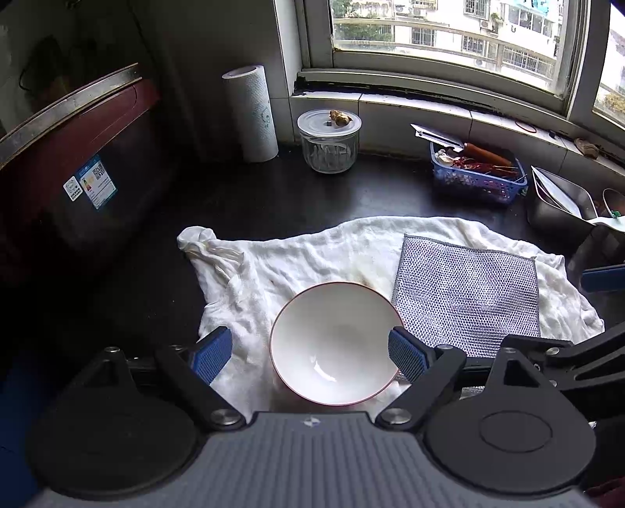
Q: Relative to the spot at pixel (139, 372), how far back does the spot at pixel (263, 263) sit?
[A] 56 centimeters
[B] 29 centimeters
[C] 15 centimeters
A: B
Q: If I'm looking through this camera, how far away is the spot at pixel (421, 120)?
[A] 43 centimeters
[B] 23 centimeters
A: A
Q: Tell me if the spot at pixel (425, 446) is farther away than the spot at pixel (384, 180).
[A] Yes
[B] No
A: B
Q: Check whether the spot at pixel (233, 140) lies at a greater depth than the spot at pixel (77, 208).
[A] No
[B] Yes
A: B
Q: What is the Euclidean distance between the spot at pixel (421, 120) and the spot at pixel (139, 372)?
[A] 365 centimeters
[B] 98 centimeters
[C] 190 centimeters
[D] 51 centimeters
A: D
